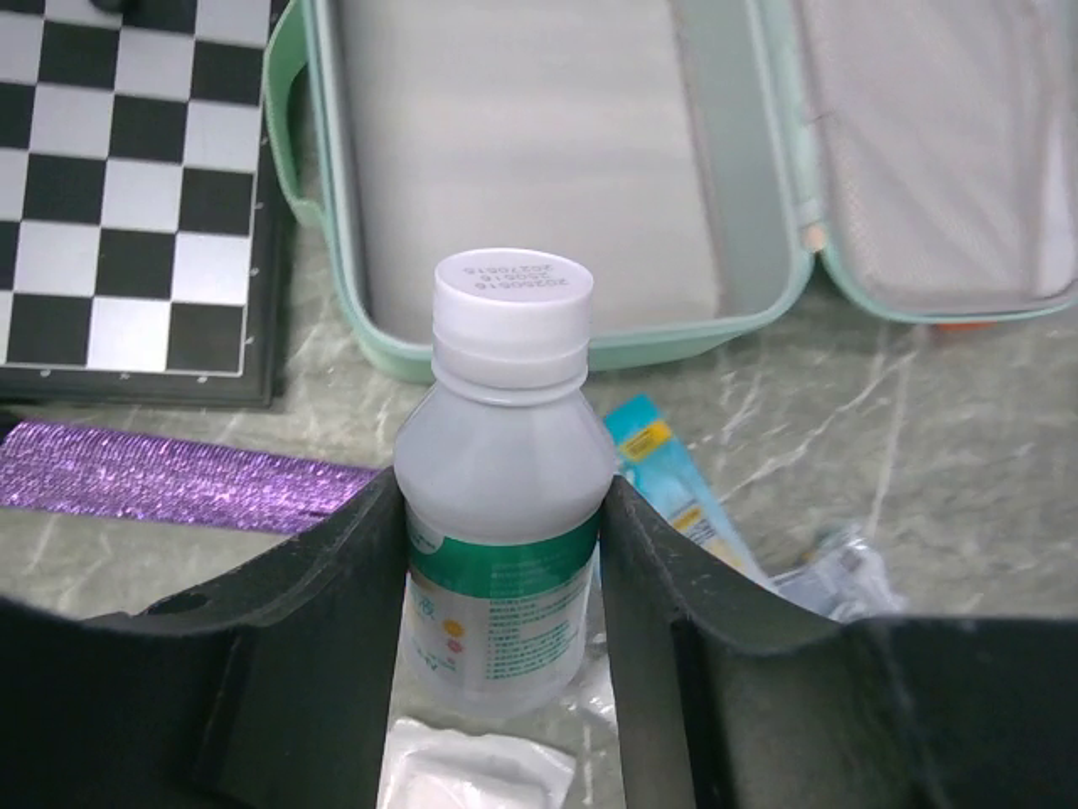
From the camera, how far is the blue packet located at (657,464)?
371 millimeters
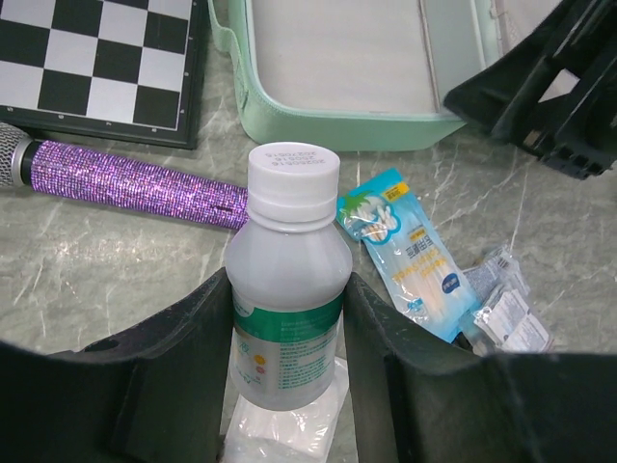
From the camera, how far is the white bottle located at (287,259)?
118 millimeters
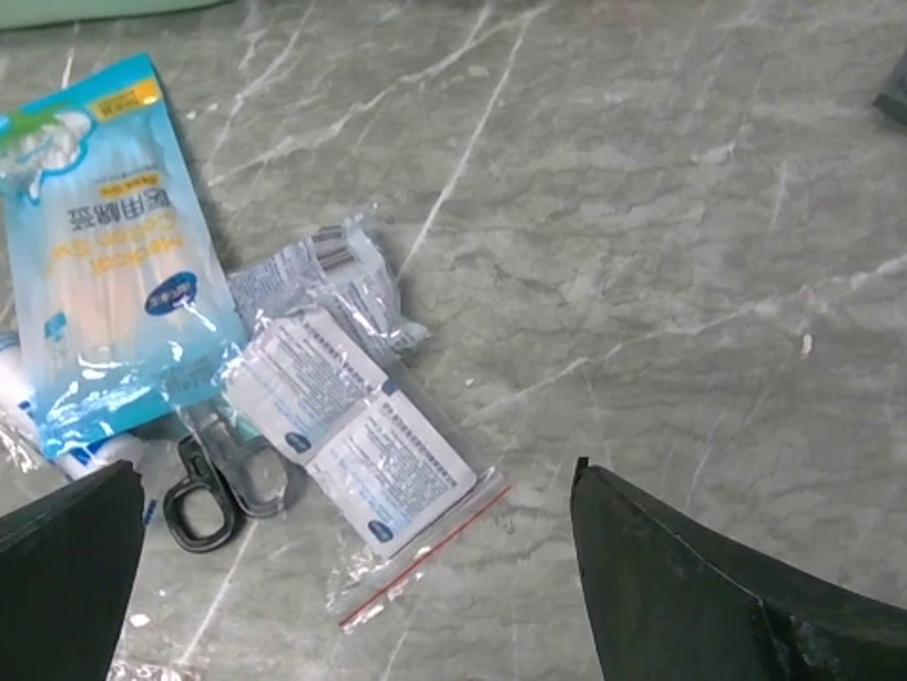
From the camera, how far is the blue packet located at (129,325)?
306 millimeters
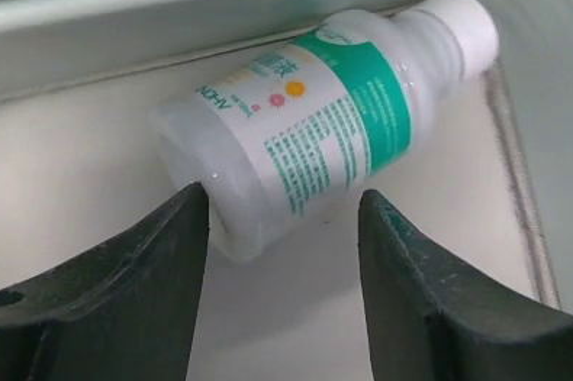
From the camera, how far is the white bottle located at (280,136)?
132 millimeters
